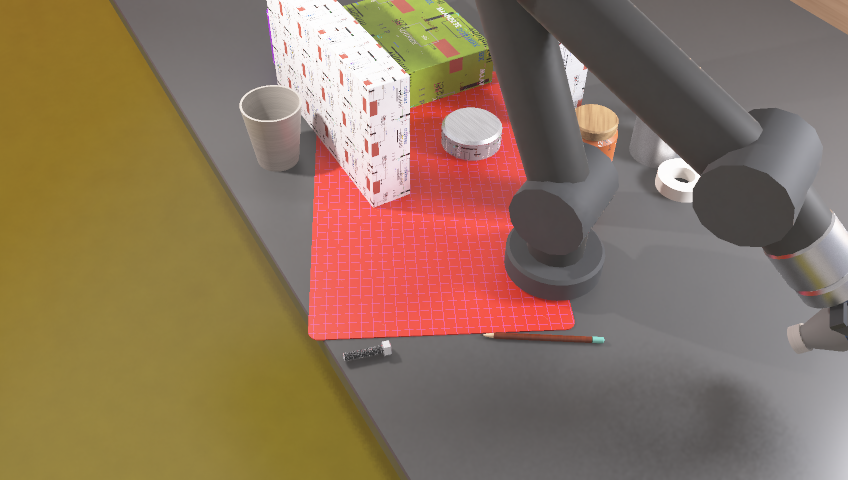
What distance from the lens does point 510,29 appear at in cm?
82.4

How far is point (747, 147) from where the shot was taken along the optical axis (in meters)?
0.756

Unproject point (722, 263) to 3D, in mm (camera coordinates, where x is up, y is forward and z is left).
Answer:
(-29, 1057, -372)

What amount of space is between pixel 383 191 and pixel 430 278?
14.7cm

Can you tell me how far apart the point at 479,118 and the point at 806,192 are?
1.714 ft

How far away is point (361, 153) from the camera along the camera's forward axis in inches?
42.58

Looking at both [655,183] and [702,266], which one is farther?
[655,183]

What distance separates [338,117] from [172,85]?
0.347m

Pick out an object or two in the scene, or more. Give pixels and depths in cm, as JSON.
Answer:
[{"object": "can", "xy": [471, 134], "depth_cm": 117.3}, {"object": "cup", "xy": [273, 135], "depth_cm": 111.3}]

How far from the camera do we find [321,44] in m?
1.069

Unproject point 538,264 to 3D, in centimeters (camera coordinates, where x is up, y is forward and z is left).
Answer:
(-2.9, 100.2, -13.5)

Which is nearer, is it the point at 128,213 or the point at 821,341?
the point at 821,341

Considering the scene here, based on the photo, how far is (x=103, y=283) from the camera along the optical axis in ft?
6.744

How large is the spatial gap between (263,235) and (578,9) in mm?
508

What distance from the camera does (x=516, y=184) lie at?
3.785ft

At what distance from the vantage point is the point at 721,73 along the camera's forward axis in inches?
53.09

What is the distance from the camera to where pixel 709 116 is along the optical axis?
2.492ft
